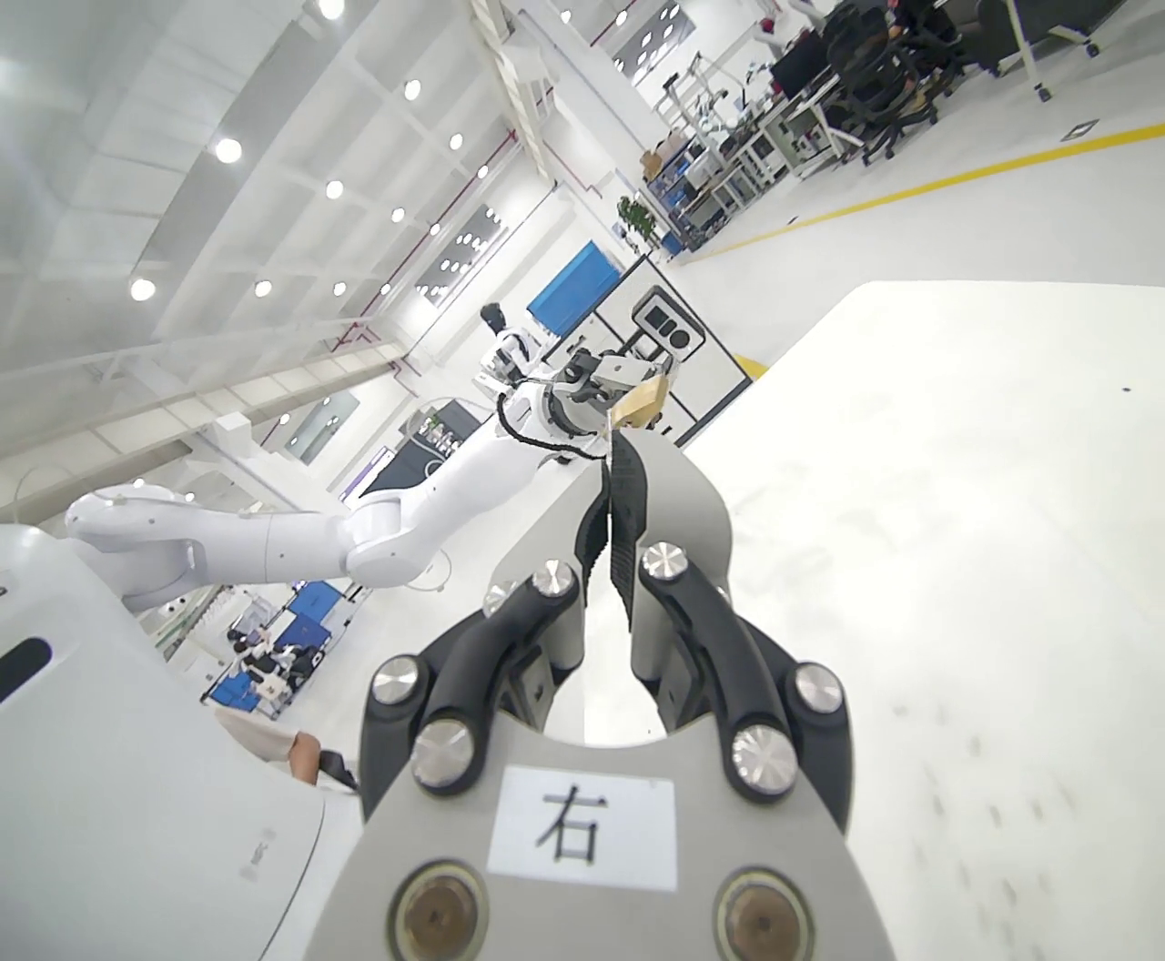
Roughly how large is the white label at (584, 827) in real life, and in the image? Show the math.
Actual size ~ 2.1 cm
Edges: (495, 819), (676, 837)
Size in pixels = sqrt((676 - 495)**2 + (837 - 819)**2) = 182 px
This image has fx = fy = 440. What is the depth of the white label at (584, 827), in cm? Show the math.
Distance = focal length * actual size / size in pixels = 440 * 2.1 / 182 = 5.1 cm
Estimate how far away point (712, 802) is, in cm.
5.2
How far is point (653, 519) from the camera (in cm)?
9.8
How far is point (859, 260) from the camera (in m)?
2.38
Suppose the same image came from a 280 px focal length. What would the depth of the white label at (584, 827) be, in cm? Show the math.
Distance = focal length * actual size / size in pixels = 280 * 2.1 / 182 = 3.2 cm
